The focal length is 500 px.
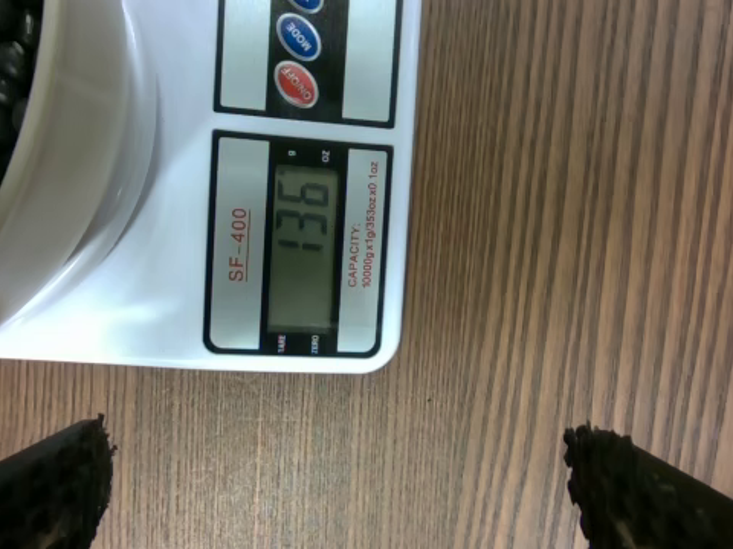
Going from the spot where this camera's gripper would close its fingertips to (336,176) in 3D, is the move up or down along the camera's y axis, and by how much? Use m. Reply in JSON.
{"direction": "up", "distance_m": 0.065}

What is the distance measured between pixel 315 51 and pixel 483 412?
135mm

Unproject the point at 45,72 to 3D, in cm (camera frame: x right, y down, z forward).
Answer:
(-4.4, -2.8, 6.7)

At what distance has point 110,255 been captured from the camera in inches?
5.79

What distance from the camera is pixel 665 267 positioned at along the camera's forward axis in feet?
0.595

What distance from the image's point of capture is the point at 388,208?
15.8 cm

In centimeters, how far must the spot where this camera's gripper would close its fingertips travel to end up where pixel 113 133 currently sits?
8.0

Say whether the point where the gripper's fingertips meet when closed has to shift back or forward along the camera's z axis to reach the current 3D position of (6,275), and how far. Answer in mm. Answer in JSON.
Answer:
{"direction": "back", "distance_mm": 19}

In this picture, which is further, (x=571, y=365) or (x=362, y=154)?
(x=571, y=365)

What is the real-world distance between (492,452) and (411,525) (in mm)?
40

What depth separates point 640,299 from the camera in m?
0.182

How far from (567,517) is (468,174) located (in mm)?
133

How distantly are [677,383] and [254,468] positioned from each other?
0.520 feet

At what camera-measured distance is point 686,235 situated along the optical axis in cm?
18.1

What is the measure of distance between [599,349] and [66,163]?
175 mm

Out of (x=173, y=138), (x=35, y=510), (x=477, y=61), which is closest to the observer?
(x=35, y=510)

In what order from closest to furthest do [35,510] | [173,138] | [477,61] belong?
[35,510] < [173,138] < [477,61]

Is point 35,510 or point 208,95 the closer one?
point 35,510

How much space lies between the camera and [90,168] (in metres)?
0.093

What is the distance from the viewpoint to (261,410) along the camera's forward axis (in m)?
0.176

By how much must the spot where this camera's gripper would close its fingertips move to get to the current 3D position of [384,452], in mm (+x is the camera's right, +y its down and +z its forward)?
(10, 31, 85)

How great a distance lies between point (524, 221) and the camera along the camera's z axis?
0.177 m

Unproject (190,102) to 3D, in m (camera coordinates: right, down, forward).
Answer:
(-0.052, -0.051, 0.146)

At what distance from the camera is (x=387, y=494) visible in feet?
0.593

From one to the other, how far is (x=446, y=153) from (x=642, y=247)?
7.9 centimetres

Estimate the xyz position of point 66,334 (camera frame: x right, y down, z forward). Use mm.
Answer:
(-92, 18, 148)

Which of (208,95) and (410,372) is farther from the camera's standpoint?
(410,372)
